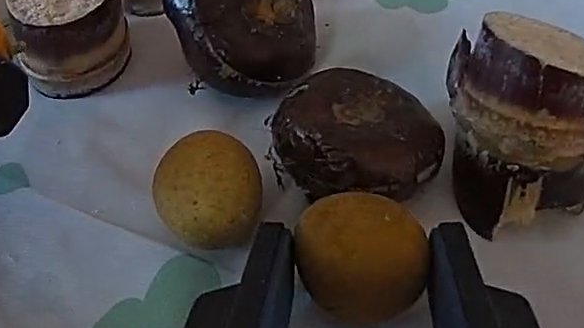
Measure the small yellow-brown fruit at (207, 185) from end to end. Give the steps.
Actual size ≈ 2.6 cm
Edge pixels: (207, 130), (207, 247)
Apparent size = 247 - 130 = 117 px
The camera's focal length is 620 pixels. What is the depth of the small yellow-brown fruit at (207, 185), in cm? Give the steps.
Depth = focal length · actual size / apparent size = 620 · 2.6 / 117 = 13.8 cm
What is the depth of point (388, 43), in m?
0.193
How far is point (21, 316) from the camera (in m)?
0.117
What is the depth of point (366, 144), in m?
0.131
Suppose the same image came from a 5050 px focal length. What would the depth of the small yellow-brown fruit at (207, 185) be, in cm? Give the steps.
Depth = focal length · actual size / apparent size = 5050 · 2.6 / 117 = 112.2 cm
